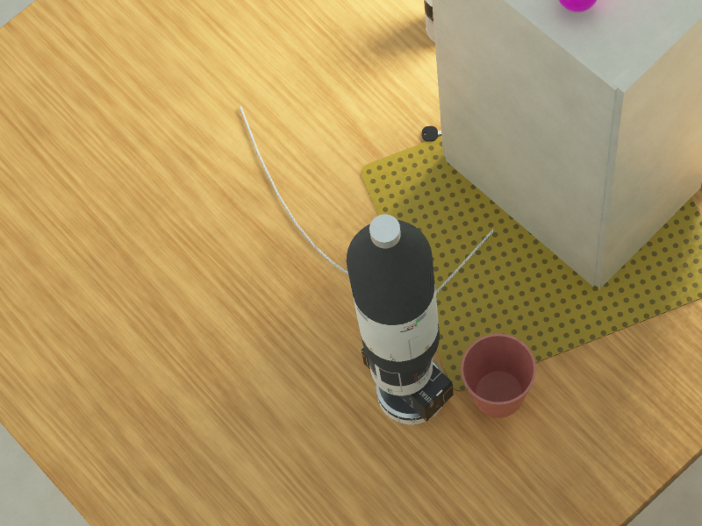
Of the two, the bottle at x=394, y=294 and the cup at x=498, y=373, which is closest to the camera? Return JSON.
Answer: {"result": "bottle"}
is the spot at x=75, y=359 further away than 20 feet from cam
Return JSON.
Answer: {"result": false}
What's the depth of the key at x=430, y=133 in this frame? Give it in feet. Return JSON.
Answer: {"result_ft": 8.1}
The spot at x=202, y=352 is less than 4 feet from camera, true? Return JSON.
Answer: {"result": false}
